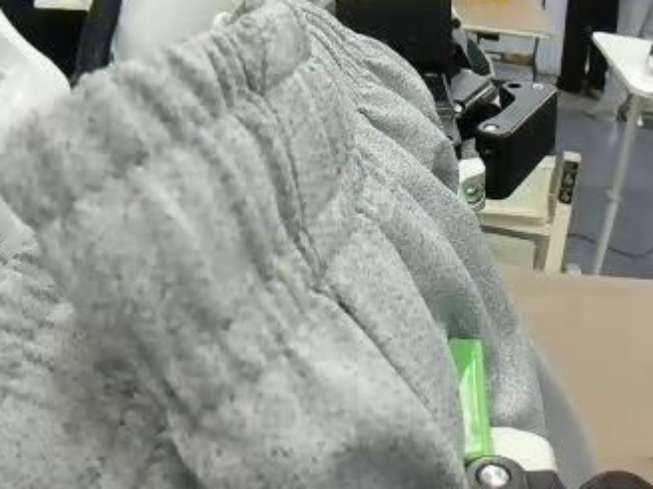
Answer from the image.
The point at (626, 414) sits 0.642 m from the camera.
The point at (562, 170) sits 1.871 m from the camera.
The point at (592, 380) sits 0.687 m from the camera.
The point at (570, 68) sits 4.191 m from the camera.
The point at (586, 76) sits 4.097 m from the camera.
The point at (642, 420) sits 0.632 m from the camera.
